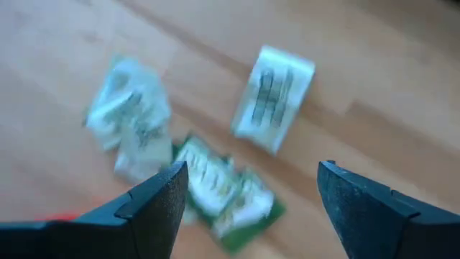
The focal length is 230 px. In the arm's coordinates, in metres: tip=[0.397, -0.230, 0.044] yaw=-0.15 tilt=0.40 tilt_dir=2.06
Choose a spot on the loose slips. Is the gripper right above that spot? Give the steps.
Loose slips: at (273, 97)
Going straight down, the gripper lands at: (266, 155)
Gap right in the picture ≈ 0.004 m
Gap up in the picture ≈ 0.038 m
Picture right, in the arm's axes = (cos(yaw), sin(yaw)) = (cos(-0.15), sin(-0.15)) = (0.989, -0.149)
Picture up, in the arm's axes = (-sin(yaw), cos(yaw)) = (0.149, 0.989)
Move = gap right × picture right + gap up × picture up = 0.004 × (0.989, -0.149) + 0.038 × (0.149, 0.989) = (0.010, 0.037) m
Target = tip + move = (0.397, -0.230) + (0.010, 0.037) = (0.407, -0.193) m
Length of the move = √(0.010² + 0.037²) = 0.038 m
Lined up (within 0.02 m)? 0.038 ≥ 0.02, so no
